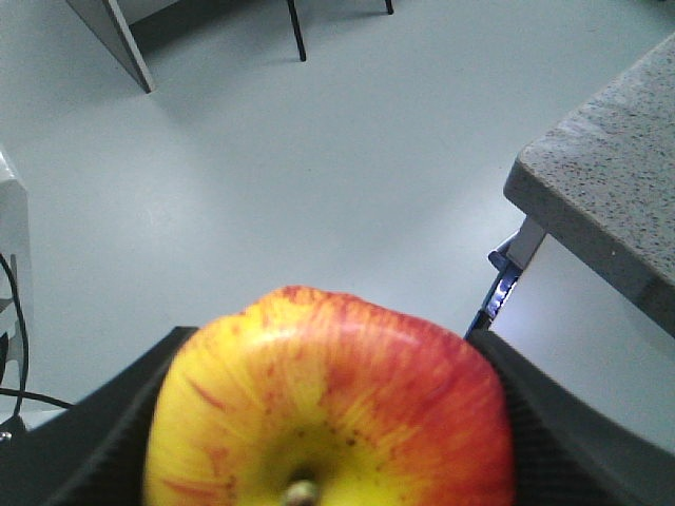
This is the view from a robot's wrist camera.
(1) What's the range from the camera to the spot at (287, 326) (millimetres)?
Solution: The camera sees the spot at (287, 326) at a depth of 88mm.
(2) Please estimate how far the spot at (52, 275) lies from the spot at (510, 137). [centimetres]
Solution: Between the spot at (52, 275) and the spot at (510, 137), the distance is 125.5cm.
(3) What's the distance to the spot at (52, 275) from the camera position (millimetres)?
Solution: The depth of the spot at (52, 275) is 1288mm.
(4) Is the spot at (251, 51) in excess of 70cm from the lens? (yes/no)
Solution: Yes
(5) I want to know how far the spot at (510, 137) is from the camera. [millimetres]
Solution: The spot at (510, 137) has a depth from the camera of 1464mm.
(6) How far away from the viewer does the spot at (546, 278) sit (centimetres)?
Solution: In this image, the depth of the spot at (546, 278) is roughly 41.6cm.
